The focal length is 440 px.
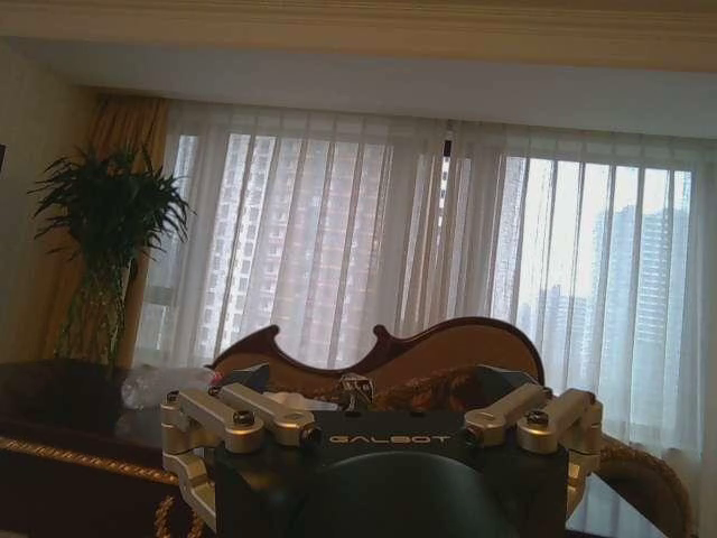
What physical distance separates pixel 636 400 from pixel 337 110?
8.324ft

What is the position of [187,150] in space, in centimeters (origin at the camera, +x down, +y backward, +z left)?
(-87.5, -313.0, 119.5)

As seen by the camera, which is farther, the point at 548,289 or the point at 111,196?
the point at 548,289

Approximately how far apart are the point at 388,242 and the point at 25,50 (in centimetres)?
241.0

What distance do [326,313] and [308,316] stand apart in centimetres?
12.1

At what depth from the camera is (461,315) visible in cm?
276.2

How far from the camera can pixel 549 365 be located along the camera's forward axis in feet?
8.639

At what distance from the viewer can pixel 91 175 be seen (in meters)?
2.231

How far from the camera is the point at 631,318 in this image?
103.85 inches

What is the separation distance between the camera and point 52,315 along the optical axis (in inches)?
115.30

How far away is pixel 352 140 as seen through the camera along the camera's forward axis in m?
2.973

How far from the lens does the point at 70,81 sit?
112.47 inches

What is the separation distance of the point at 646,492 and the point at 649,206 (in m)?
2.096

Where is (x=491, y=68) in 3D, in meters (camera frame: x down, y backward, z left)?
(-0.963, -2.059, -0.646)

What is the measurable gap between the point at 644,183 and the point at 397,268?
1635 millimetres

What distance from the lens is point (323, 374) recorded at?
2164mm

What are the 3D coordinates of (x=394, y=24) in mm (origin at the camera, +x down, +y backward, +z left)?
(-1175, -2058, -191)

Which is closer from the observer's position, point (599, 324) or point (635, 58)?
point (635, 58)

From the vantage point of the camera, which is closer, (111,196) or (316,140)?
(111,196)

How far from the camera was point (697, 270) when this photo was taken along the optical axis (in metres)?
2.628

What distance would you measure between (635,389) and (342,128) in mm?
2464
